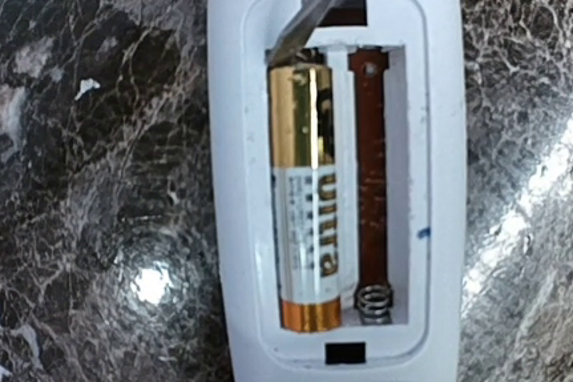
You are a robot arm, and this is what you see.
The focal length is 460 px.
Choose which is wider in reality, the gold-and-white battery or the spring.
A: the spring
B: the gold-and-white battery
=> B: the gold-and-white battery
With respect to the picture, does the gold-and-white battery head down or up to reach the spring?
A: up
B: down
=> B: down
